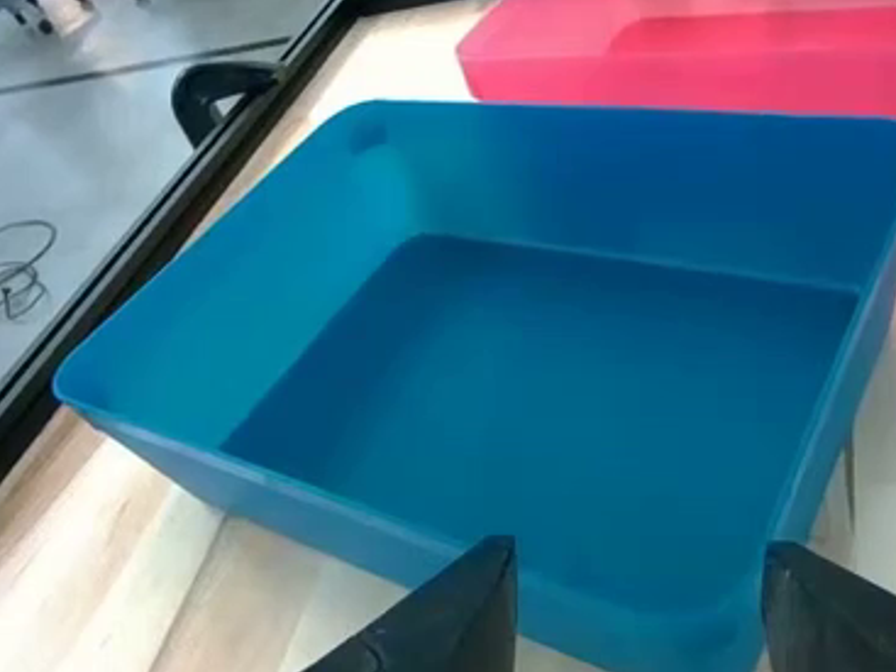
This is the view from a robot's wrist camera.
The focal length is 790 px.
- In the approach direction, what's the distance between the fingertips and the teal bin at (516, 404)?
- 19.3 cm.
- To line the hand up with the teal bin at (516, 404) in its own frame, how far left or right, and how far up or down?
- Left by 3.1 cm / down by 3.7 cm.
